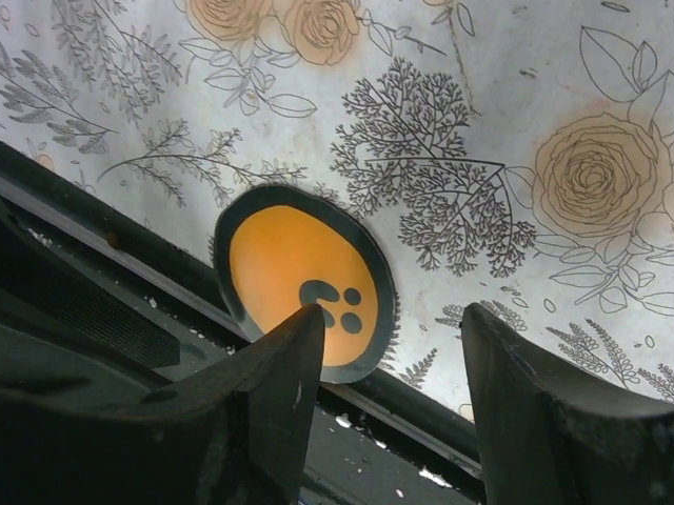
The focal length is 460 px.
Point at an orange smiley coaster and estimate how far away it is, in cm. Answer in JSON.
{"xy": [299, 257], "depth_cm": 18.9}
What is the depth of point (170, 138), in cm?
19.4
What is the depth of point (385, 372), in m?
0.196
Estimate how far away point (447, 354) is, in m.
0.182
